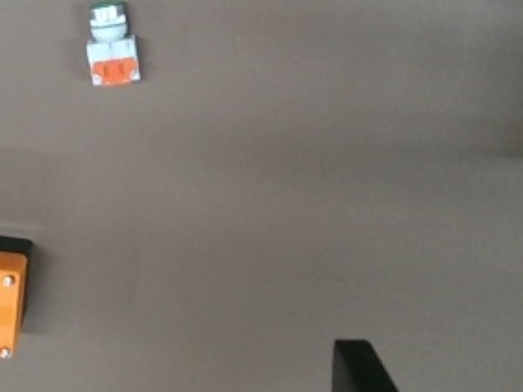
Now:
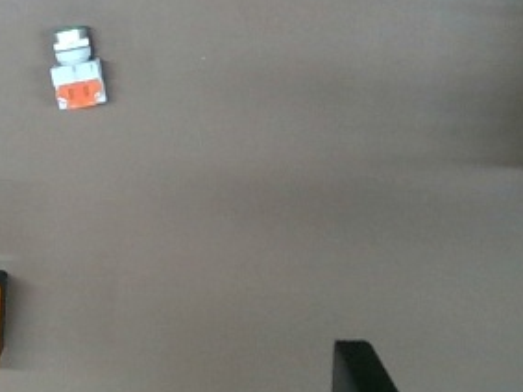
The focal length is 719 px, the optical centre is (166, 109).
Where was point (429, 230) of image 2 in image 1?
[450, 217]
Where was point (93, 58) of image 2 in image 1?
[129, 35]
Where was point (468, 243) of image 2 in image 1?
[487, 231]
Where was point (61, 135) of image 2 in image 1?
[94, 111]
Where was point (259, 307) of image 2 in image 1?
[279, 285]
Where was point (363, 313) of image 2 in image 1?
[378, 293]
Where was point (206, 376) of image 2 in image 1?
[222, 347]
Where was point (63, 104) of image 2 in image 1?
[97, 80]
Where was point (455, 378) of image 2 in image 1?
[463, 358]
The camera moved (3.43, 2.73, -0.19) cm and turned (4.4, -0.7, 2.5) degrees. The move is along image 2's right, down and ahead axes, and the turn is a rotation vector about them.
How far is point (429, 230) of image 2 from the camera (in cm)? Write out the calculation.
Same point in image 1: (450, 217)
Lens distortion: small
With the camera's turn undone = (450, 217) rotated by (-4.4, 0.7, -2.5) degrees = (470, 262)
Shift in x = 470 - 429 = 41 px
Pixels from centre = 470 - 166 = 304 px
Depth = (focal length * move right - pixels from centre * move ahead) / shift = (719 * 3.43 - 304 * (-0.19)) / 41 = (2466.17 - (-57.76)) / 41 = 2523.93 / 41 = 61.6 cm
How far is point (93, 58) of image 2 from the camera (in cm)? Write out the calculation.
Same point in image 1: (129, 35)
Lens distortion: small
With the camera's turn undone = (129, 35) rotated by (-4.4, 0.7, -2.5) degrees = (136, 92)
Shift in x = 136 - 93 = 43 px
Pixels from centre = 136 - 166 = -30 px
Depth = (focal length * move right - pixels from centre * move ahead) / shift = (719 * 3.43 - (-30) * (-0.19)) / 43 = (2466.17 - 5.7) / 43 = 2460.47 / 43 = 57.2 cm
